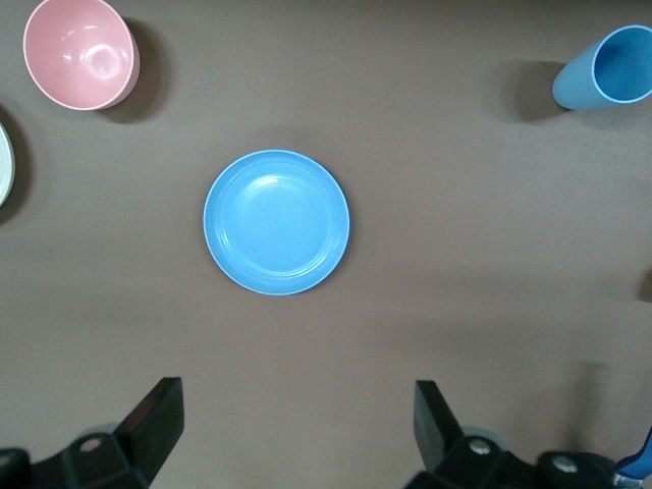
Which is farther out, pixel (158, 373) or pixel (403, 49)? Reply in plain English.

My answer is pixel (158, 373).

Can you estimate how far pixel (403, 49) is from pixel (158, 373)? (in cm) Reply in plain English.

approx 58.6 centimetres

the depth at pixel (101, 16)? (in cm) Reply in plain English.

It's about 50.2 centimetres away.

